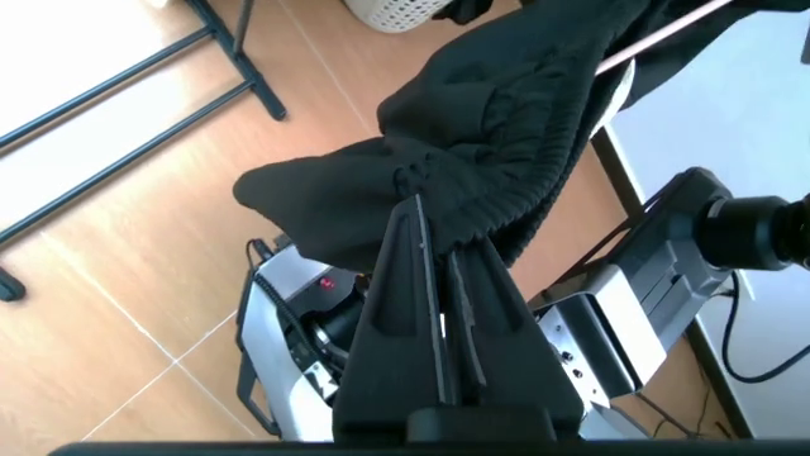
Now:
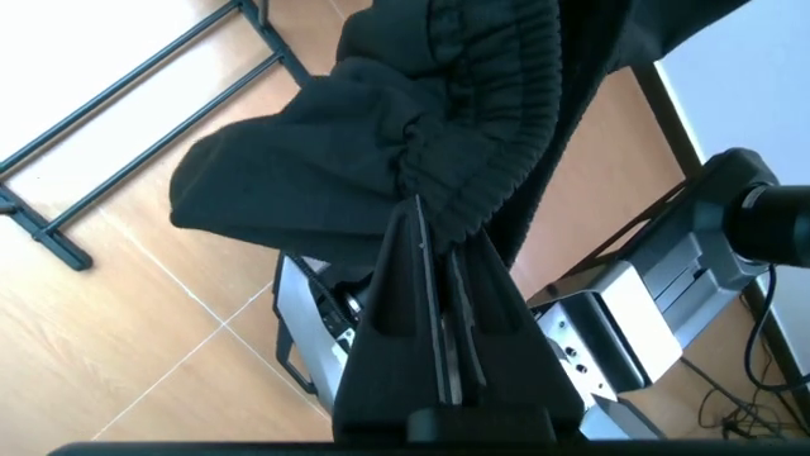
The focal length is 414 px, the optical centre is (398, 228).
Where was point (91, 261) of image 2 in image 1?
[24, 290]
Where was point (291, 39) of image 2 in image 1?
[264, 68]
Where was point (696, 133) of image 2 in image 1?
[636, 176]
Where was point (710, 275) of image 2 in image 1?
[685, 280]
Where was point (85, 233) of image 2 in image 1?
[20, 259]
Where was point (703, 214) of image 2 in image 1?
[676, 224]
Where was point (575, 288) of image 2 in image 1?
[568, 291]
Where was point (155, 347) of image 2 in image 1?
[92, 389]
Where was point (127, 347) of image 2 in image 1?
[58, 390]
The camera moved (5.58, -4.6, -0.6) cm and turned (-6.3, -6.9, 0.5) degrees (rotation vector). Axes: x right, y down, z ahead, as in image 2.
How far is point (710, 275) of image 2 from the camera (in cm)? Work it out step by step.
Same point in image 1: (685, 280)
Lens distortion: small
Without the rotation = (685, 280) rotated by (6.3, 6.9, -0.5) degrees = (763, 234)
Parallax in x = 763 - 710 = 53 px
Pixels from centre = 763 - 398 = 365 px
Depth = (focal length × move right - pixels from centre × move ahead) / parallax = (414 × 5.58 - 365 × (-0.6)) / 53 = (2310.12 - (-219)) / 53 = 2529.12 / 53 = 47.7 cm
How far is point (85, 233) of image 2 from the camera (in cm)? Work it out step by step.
Same point in image 1: (20, 259)
Lens distortion: small
Without the rotation = (20, 259) rotated by (6.3, 6.9, -0.5) degrees = (104, 215)
Parallax in x = 104 - 85 = 19 px
Pixels from centre = 104 - 398 = -294 px
Depth = (focal length × move right - pixels from centre × move ahead) / parallax = (414 × 5.58 - (-294) × (-0.6)) / 19 = (2310.12 - 176.4) / 19 = 2133.72 / 19 = 112.3 cm
